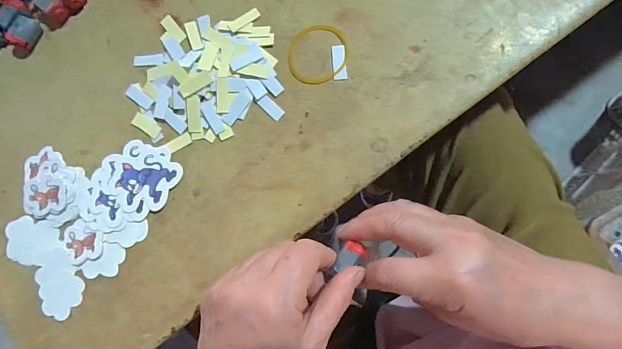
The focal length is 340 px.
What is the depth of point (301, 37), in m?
0.274
